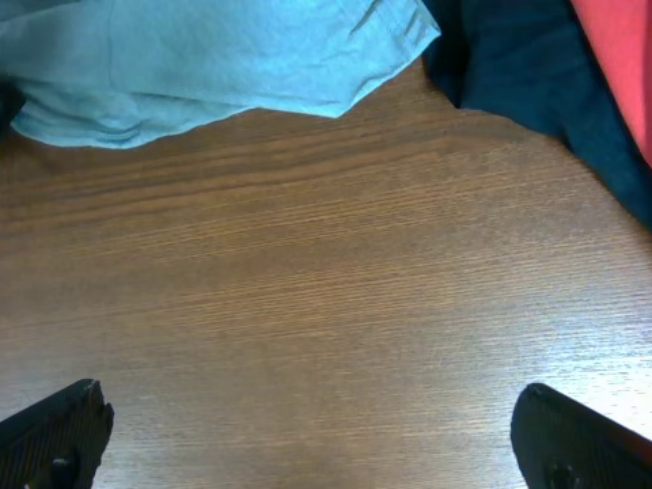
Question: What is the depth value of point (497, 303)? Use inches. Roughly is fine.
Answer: Estimated at 11 in.

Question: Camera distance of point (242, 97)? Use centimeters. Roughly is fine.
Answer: I'd estimate 28 cm.

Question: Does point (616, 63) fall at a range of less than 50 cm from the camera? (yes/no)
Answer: yes

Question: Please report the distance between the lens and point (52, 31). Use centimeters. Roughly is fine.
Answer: About 27 cm.

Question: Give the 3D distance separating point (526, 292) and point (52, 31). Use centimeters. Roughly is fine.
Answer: approx 34 cm

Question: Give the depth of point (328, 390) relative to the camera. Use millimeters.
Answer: The camera is 302 mm from point (328, 390).

